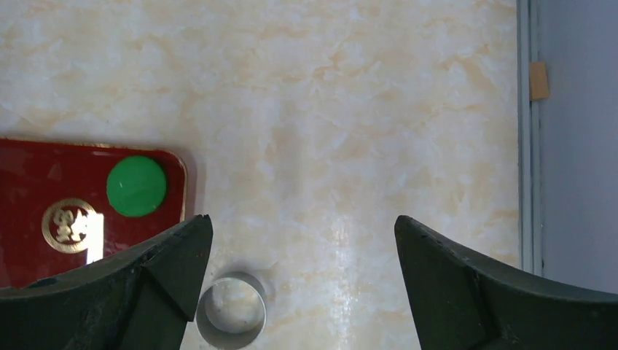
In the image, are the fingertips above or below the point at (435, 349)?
above
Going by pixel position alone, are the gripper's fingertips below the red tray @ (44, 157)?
yes
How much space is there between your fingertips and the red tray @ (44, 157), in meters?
0.329
